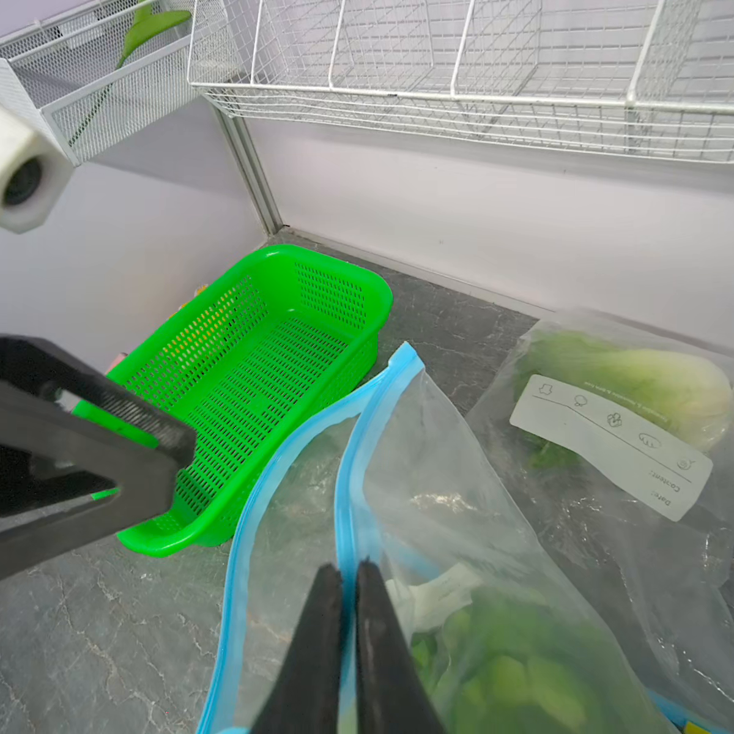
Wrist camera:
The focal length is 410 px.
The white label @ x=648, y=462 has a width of 52 mm.
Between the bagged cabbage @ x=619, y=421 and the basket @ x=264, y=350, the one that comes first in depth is the bagged cabbage.
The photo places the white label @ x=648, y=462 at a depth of 303 mm.
